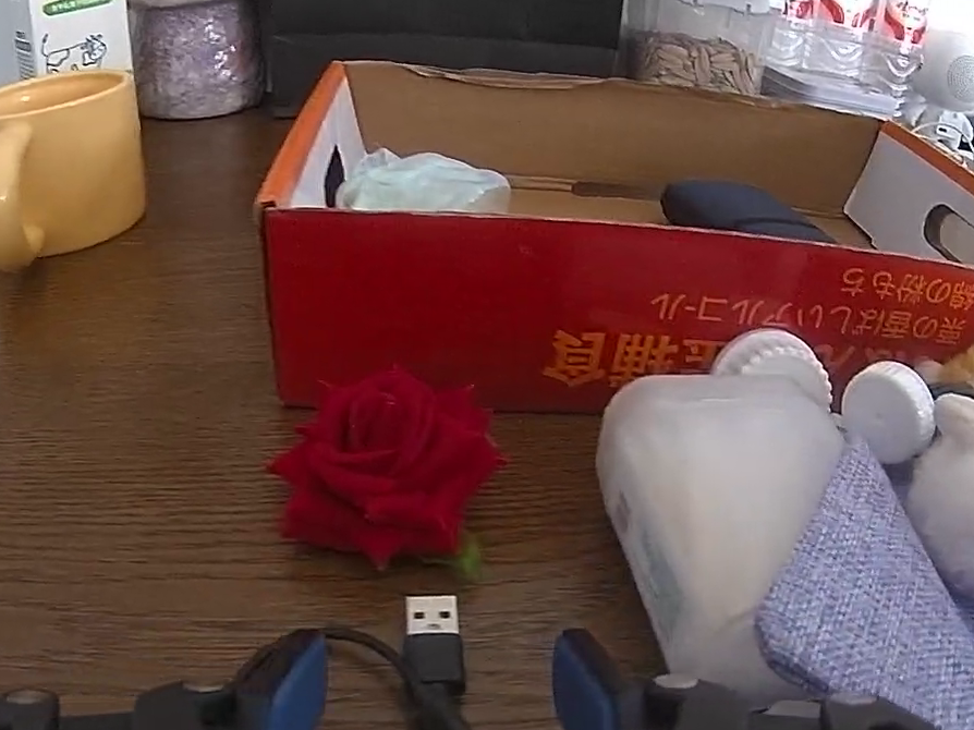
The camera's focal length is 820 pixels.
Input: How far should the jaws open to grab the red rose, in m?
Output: 0.046 m
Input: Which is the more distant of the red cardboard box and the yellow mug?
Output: the yellow mug
